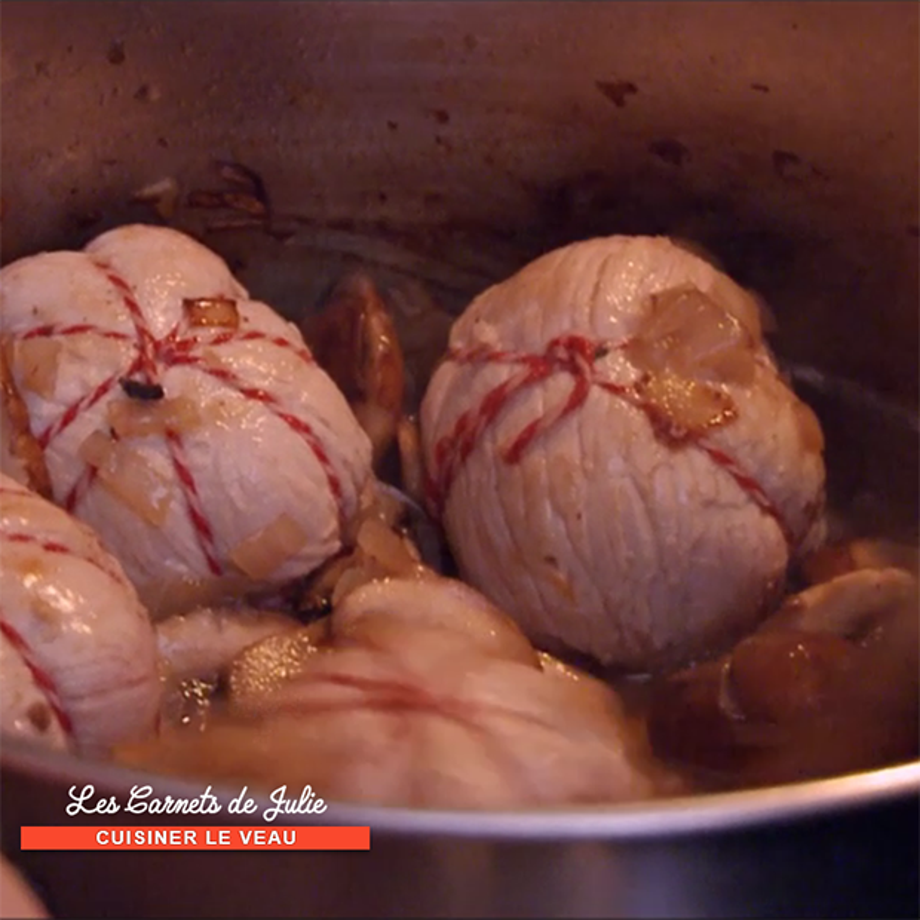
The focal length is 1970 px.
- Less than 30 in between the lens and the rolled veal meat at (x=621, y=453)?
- Yes
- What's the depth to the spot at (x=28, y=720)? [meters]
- Maybe 0.314 m.
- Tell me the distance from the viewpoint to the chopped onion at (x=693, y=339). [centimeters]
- Close to 37.0 cm.
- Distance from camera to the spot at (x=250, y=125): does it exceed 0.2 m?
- Yes
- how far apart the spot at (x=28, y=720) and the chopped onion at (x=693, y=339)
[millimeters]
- It's about 141 mm.
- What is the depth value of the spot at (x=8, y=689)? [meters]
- 0.312 m from the camera.
